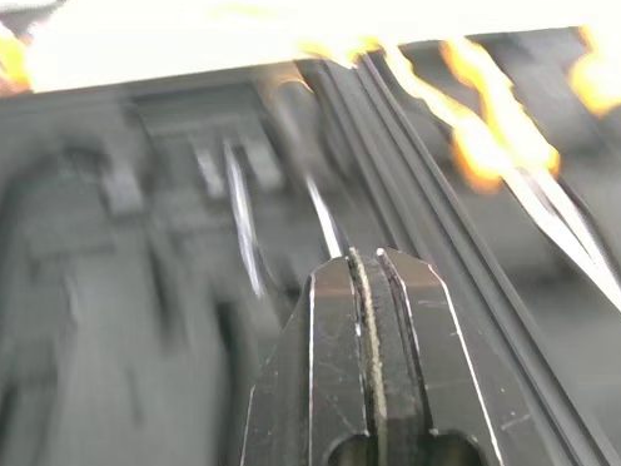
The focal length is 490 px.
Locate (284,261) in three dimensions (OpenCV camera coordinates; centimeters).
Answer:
(-0.8, 0.9, 15.5)

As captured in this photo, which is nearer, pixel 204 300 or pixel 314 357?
pixel 314 357

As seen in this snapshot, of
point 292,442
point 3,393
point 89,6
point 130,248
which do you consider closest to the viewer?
point 292,442

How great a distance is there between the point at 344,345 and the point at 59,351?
11.2 centimetres

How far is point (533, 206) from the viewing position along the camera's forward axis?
157 mm

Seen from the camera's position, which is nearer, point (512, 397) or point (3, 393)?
point (512, 397)

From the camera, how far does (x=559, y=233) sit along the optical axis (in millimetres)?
148

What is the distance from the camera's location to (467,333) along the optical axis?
0.219 feet

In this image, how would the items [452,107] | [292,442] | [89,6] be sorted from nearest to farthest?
[292,442]
[452,107]
[89,6]

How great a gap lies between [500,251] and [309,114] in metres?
0.101

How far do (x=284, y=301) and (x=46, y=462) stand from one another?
0.069 metres

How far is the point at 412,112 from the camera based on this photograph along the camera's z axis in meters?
0.196

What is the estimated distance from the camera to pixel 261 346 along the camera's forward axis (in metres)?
0.134

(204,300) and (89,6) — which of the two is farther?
(89,6)

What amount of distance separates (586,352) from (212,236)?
0.115m

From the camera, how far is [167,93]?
229 mm

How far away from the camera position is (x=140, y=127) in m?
0.214

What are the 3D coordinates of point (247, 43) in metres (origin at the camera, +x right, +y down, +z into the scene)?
(-0.039, -0.117, 0.302)

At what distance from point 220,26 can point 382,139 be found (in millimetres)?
188

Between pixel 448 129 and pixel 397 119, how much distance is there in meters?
0.020

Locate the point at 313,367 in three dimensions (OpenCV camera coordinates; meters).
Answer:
(0.000, 0.017, 0.063)

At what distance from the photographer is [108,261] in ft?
0.536

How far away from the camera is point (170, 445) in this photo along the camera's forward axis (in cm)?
11.9
